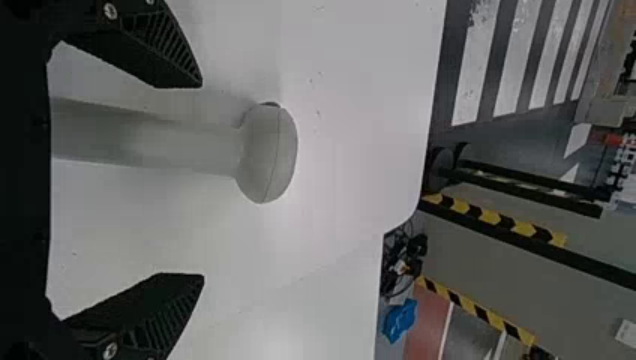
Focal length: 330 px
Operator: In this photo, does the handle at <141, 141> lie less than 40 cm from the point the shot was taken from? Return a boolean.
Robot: True
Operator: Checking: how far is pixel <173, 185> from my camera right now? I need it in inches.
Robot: 9.2 in
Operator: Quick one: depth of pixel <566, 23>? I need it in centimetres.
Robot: 335.1 cm
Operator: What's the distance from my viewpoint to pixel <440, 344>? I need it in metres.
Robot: 3.463 m
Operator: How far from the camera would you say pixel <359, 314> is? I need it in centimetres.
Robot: 55.9 cm
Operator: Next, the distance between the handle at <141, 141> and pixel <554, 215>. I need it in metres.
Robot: 2.366 m
